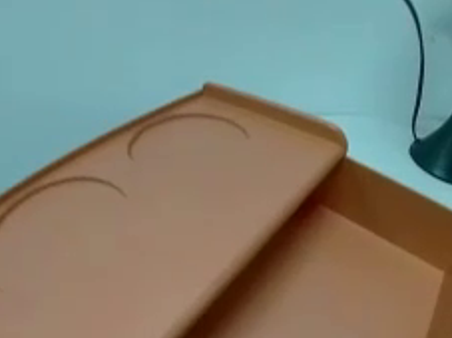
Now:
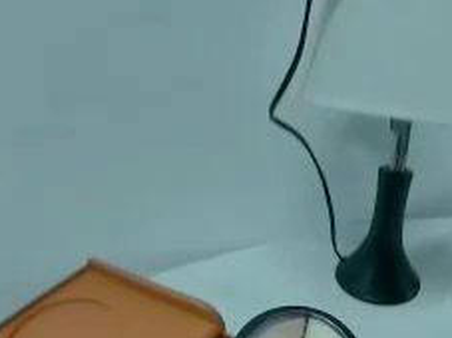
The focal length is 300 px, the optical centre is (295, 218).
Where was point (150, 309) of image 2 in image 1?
[279, 127]
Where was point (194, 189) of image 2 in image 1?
[295, 46]
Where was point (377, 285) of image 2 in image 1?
[450, 162]
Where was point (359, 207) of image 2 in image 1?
[434, 101]
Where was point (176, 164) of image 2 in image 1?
[284, 17]
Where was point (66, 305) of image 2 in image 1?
[190, 118]
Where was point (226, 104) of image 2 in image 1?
out of view
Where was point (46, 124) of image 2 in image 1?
out of view
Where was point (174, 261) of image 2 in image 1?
hidden
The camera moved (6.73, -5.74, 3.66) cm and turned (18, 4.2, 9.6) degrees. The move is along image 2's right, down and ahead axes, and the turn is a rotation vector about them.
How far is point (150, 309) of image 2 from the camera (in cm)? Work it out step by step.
Match in image 1: (279, 127)
Lens distortion: too large to triangulate
Depth by eye: about 19.5 cm
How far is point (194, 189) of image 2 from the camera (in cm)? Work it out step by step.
Match in image 1: (295, 46)
Lens distortion: too large to triangulate
Depth by eye: about 34.5 cm
